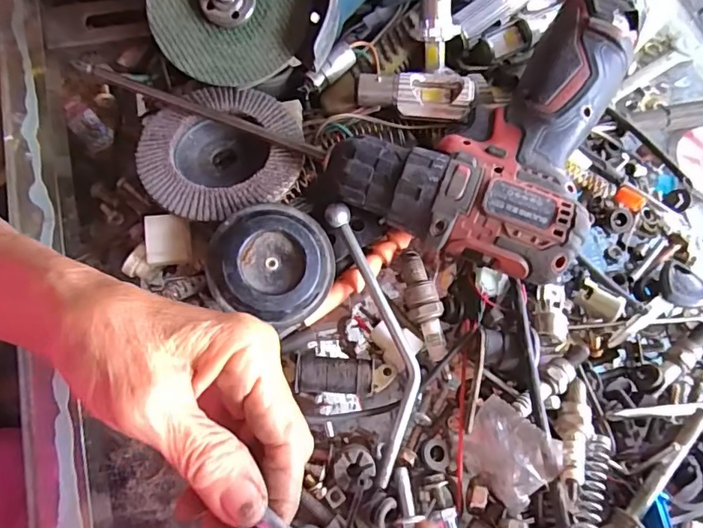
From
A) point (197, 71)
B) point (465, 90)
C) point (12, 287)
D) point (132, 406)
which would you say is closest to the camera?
point (132, 406)

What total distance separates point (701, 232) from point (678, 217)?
2.3cm

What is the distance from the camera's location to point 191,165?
0.313m

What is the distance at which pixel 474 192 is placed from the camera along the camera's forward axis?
26.9 centimetres

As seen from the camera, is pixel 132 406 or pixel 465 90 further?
pixel 465 90

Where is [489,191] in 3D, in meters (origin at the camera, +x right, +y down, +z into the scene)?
(0.072, -0.038, 0.268)

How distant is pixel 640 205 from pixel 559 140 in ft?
0.314

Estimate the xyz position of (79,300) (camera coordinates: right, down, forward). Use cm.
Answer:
(-10.6, 1.4, 19.9)

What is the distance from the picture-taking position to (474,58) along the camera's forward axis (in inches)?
14.16

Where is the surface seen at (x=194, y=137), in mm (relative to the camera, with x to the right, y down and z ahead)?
(-98, -79, 319)

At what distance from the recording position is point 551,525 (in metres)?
0.265

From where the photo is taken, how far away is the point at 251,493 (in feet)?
0.613

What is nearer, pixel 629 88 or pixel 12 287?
pixel 12 287

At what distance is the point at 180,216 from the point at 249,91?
95 mm

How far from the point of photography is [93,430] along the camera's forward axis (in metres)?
0.281

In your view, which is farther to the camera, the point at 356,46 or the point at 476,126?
the point at 356,46

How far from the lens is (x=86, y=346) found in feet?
0.620

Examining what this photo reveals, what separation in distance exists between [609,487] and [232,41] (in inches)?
12.27

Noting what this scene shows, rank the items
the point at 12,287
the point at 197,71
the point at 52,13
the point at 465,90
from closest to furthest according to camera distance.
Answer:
the point at 12,287 < the point at 197,71 < the point at 465,90 < the point at 52,13

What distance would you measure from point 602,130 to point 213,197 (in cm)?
27.7

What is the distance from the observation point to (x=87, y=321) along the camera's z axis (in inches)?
7.56

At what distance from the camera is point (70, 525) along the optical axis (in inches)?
10.47

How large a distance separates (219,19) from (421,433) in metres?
0.253
